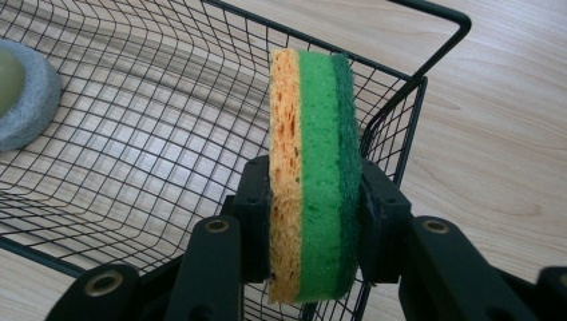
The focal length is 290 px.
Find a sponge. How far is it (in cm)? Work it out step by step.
Location: (26, 117)
Edge pixels: (30, 48), (30, 142)
Size in the image = 142 - 48 = 94 px
Actual size: about 6.6 cm
Depth = focal length * actual size / size in the image = 290 * 6.6 / 94 = 20.4 cm
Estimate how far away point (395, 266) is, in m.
0.078
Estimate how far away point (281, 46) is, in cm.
22.4
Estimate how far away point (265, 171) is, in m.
0.094
